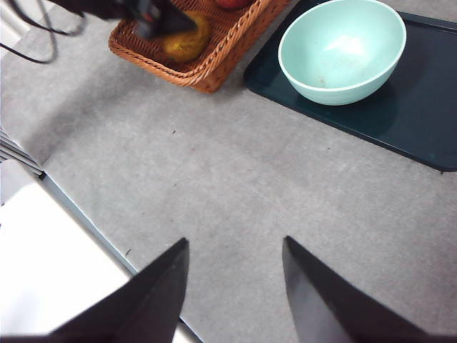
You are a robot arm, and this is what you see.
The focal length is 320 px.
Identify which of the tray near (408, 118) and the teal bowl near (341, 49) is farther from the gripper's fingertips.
teal bowl
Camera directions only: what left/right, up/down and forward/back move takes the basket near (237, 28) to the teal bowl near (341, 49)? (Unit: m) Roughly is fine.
0.12 right, 0.03 down, 0.00 back
